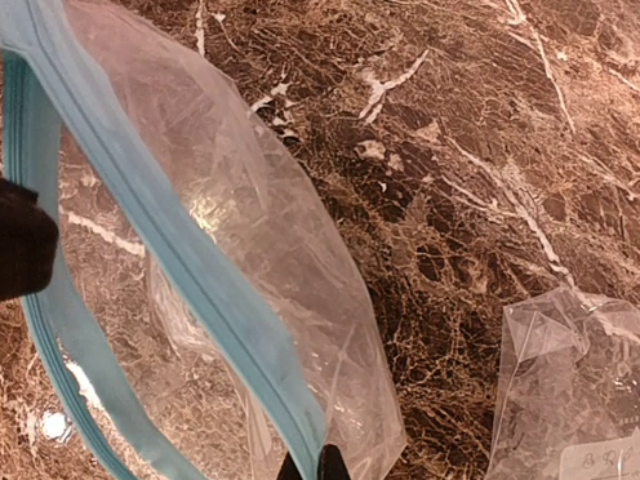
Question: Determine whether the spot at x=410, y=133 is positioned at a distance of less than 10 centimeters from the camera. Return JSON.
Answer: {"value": false}

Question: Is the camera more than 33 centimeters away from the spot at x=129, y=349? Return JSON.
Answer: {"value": false}

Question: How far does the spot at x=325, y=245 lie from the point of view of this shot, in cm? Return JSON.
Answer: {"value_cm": 23}

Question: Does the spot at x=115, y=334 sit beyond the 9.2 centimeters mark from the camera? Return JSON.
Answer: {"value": true}

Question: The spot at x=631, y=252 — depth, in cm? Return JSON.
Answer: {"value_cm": 22}

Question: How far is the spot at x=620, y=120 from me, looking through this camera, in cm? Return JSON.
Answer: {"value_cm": 24}

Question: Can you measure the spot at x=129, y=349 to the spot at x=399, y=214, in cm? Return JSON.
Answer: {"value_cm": 16}

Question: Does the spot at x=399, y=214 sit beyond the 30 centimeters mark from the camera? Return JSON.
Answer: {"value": false}

